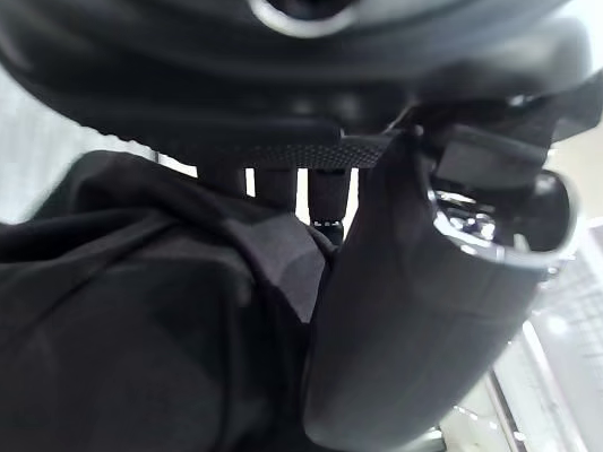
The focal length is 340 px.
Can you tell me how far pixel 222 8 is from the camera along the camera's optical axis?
52mm

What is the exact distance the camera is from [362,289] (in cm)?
7.8

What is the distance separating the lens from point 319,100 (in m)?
0.07

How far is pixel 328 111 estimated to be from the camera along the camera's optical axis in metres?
0.07

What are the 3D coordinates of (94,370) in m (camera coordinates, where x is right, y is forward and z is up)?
(-0.051, 0.085, -0.036)

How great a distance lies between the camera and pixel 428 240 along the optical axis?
66 mm

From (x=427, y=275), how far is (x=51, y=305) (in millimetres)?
92

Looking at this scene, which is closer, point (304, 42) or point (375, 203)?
point (304, 42)

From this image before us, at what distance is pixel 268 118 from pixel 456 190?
0.04m

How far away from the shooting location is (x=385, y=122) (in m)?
0.07

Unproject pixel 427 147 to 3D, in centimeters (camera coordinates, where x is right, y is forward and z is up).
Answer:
(2.5, 6.9, 1.6)

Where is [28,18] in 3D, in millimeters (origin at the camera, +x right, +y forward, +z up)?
(-44, 55, 33)

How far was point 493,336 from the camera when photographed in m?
0.07

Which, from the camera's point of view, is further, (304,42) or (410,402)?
(410,402)

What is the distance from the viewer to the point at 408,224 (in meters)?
0.07

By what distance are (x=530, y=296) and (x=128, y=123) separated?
9.0cm

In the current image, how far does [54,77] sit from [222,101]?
3.0 cm

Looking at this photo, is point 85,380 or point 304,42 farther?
point 85,380

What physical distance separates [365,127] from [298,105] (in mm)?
15

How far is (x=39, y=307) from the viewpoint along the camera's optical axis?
8.7 centimetres
